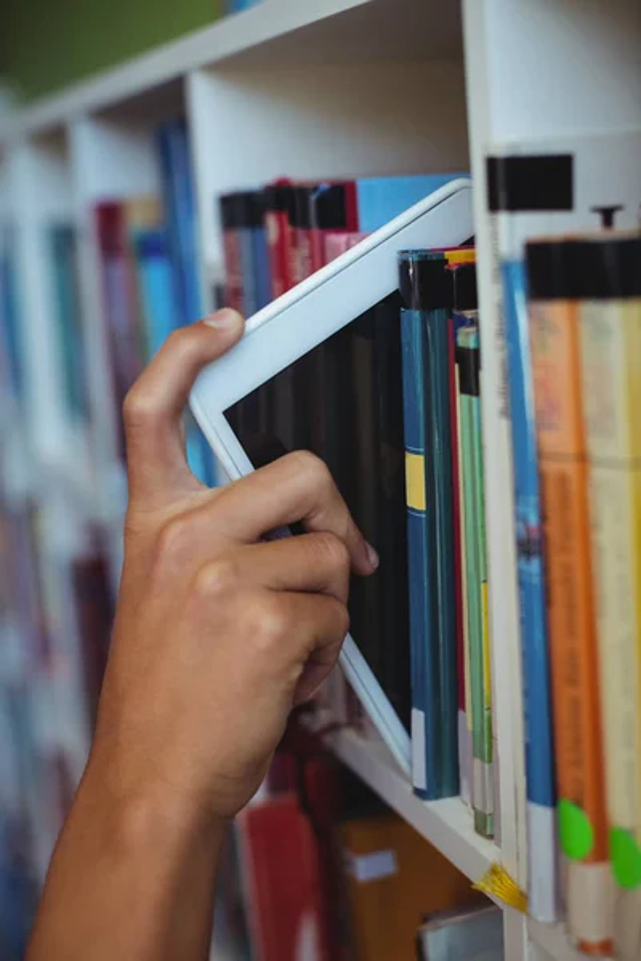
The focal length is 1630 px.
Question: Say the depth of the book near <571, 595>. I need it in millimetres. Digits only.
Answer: 534

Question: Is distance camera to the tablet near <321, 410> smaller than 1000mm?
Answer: Yes

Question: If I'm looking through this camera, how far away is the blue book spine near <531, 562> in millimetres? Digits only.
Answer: 547

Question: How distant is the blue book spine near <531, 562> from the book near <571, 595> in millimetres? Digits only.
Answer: 20

